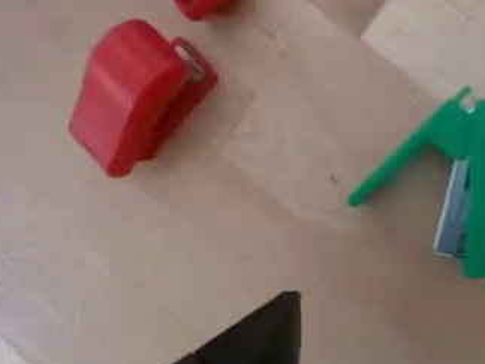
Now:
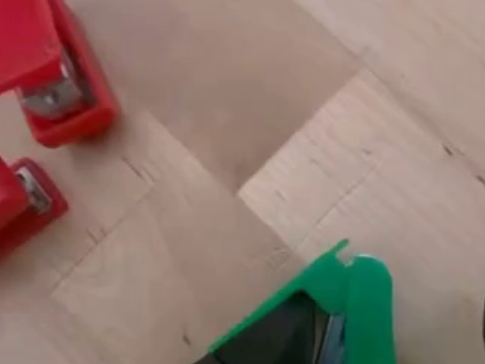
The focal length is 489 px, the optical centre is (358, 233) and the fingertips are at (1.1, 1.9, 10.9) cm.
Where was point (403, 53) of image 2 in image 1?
out of view
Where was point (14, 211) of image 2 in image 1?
[178, 84]
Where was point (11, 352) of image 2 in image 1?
[199, 204]
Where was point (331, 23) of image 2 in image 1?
out of view
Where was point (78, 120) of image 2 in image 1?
out of view
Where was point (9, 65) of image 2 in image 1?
out of view
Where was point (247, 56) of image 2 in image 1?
out of view
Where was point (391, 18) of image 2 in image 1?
out of view
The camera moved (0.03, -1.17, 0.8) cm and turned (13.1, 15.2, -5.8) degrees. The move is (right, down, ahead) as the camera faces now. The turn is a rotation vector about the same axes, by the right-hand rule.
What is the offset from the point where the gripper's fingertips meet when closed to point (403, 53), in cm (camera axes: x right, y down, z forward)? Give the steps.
Match in image 1: out of view, so can't triangulate
Estimated depth ≈ 12.0 cm
Right of the camera = (x - centre x) × depth / focal length = (403 - 358) × 12.0 / 489 = 1.1 cm
Down from the camera = (y - centre y) × depth / focal length = (53 - 233) × 12.0 / 489 = -4.4 cm
Offset = (right, down, depth) - fingertips = (1.1, -4.4, 12.0) - (1.1, 1.9, 10.9) = (0.0, -6.3, 1.1) cm
Would the fingertips close on that exact spot? no
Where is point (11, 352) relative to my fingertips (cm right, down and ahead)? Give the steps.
Match in image 1: (199, 204)
Lens distortion: small
Without the rotation = (199, 204) rotated by (-13.1, -15.2, 5.8) degrees = (34, 295)
Parallax in y = 295 - 352 = -57 px
Pixels from centre = 295 - 233 = 62 px
Depth = (focal length × move down - pixels from centre × move ahead) / parallax = (489 × (-1.17) - 62 × 0.8) / (-57) = (-572.13 - 49.6) / (-57) = -621.73 / (-57) = 10.9 cm
Right of the camera = (x - centre x) × depth / focal length = (11 - 358) × 10.9 / 489 = -7.7 cm
Down from the camera = (y - centre y) × depth / focal length = (352 - 233) × 10.9 / 489 = 2.7 cm
Offset = (right, down, depth) - fingertips = (-7.7, 2.7, 10.9) - (1.1, 1.9, 10.9) = (-8.8, 0.8, 0.0) cm
Would the fingertips close on that exact spot? no
